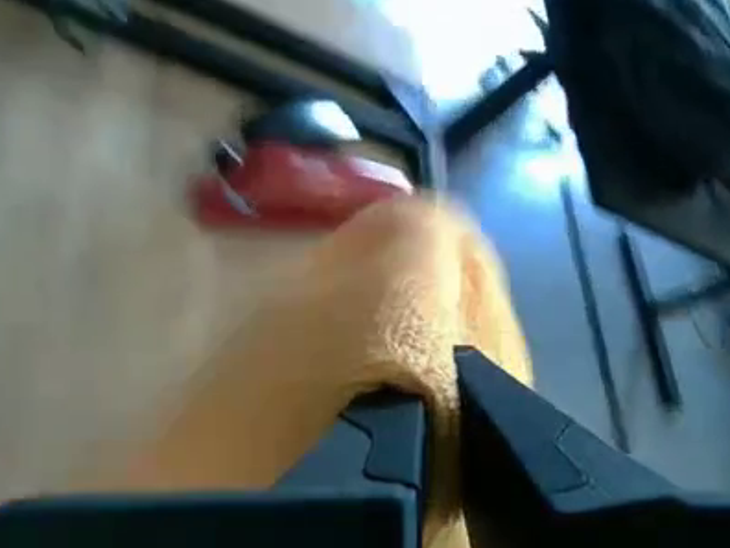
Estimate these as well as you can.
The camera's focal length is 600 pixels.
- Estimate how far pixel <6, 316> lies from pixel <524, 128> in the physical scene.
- 225.8 cm
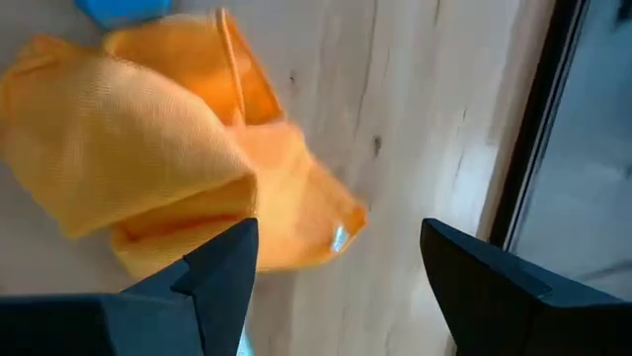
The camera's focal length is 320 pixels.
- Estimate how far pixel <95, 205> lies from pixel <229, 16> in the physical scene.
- 14.8 cm
